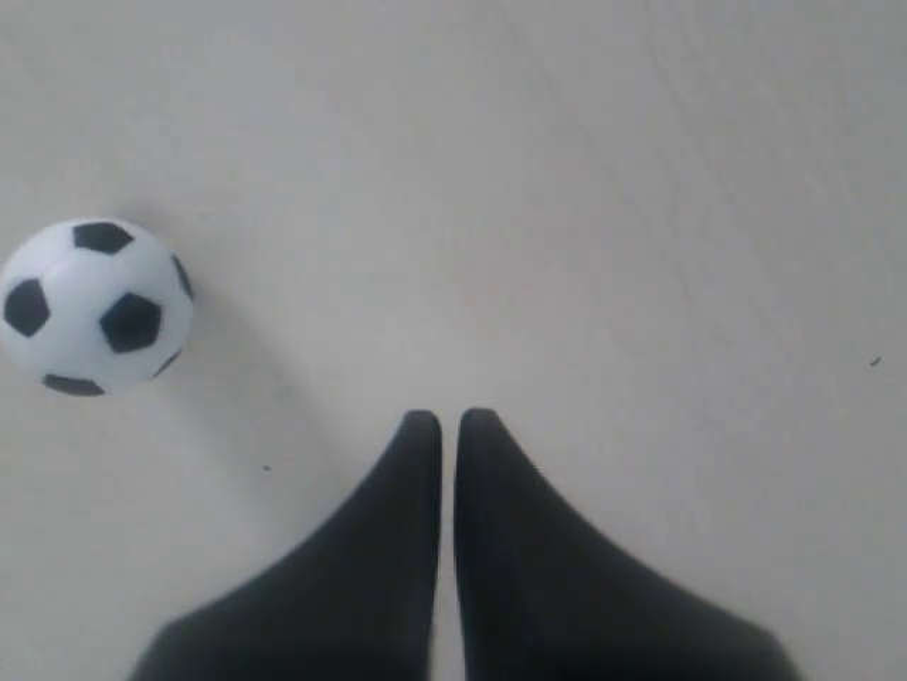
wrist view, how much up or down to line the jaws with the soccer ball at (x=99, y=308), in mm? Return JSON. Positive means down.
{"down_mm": -28}
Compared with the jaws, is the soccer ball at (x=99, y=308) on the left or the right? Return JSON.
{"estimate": "left"}
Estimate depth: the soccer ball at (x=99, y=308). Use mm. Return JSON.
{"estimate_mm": 125}
